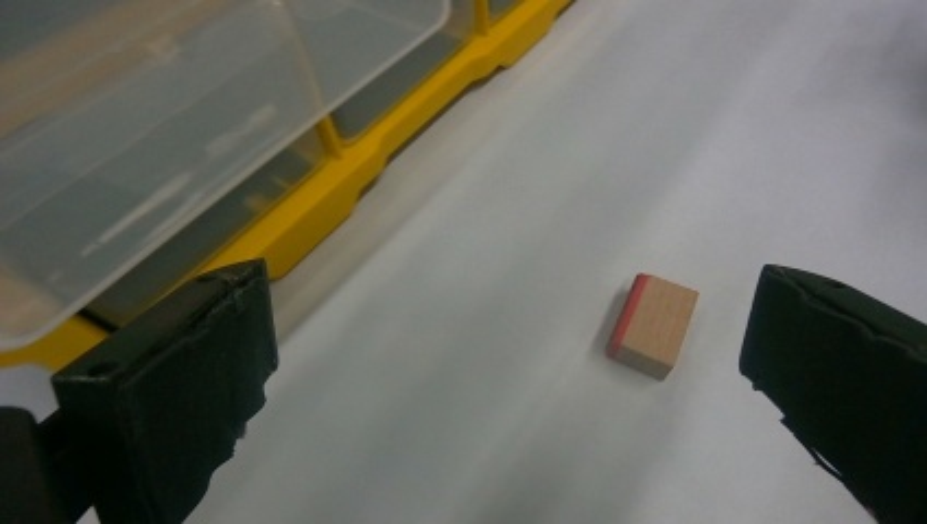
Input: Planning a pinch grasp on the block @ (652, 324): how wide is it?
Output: About 2.4 cm.
